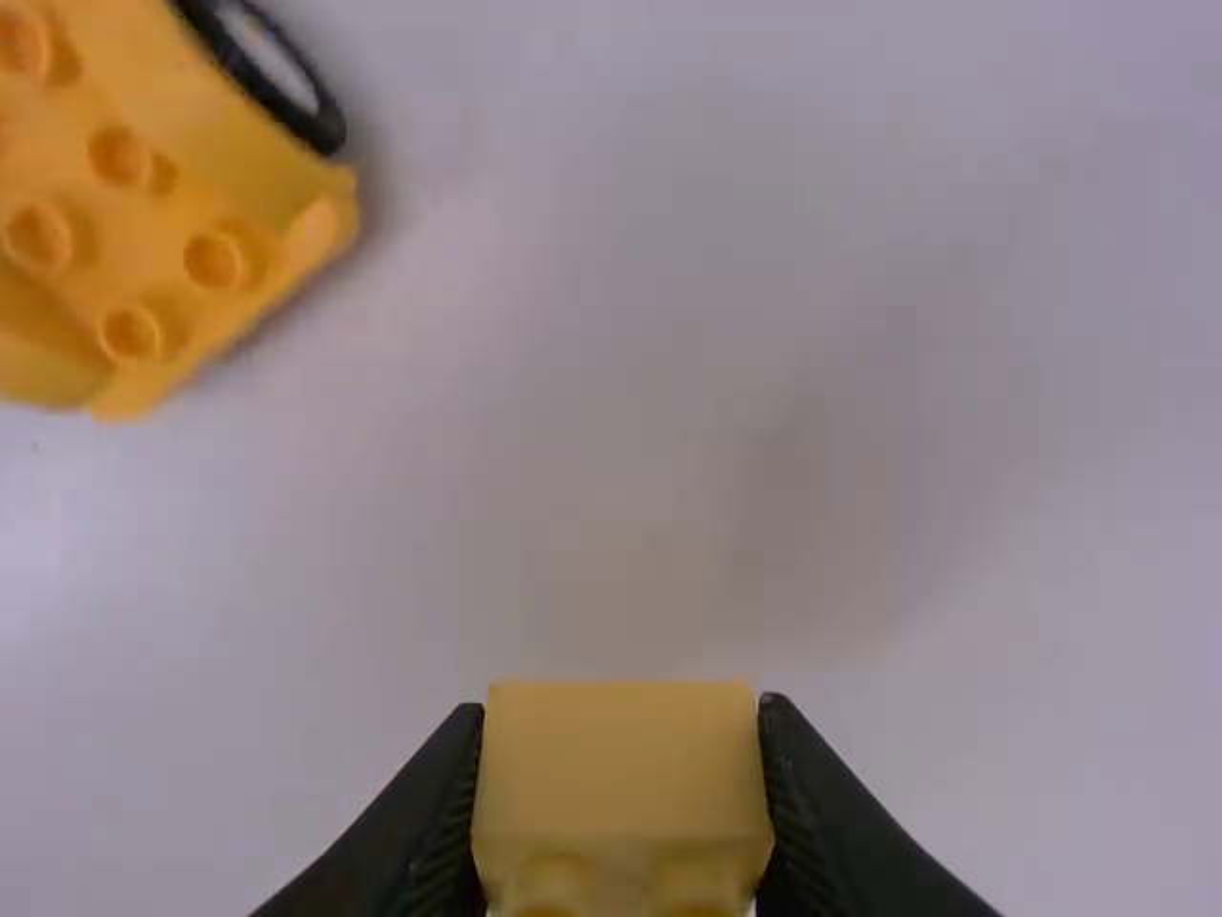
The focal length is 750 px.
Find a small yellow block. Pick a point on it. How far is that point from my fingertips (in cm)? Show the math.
Where the fingertips would meet: pixel (618, 742), depth ≈ 9.5 cm
Small yellow block: pixel (621, 803), depth ≈ 7.7 cm
Forward = object depth − fingertip depth = 7.7 − 9.5 = -1.8 cm
Right of the fingertips ≈ 0.0 cm
Down from the fingertips ≈ 0.0 cm
Total distance = √(forward² + right² + down²) = √((-1.8)² + 0.0² + 0.0²) = 1.8 cm
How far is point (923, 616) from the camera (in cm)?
14.3
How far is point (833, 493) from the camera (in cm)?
13.4
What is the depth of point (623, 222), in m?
0.117
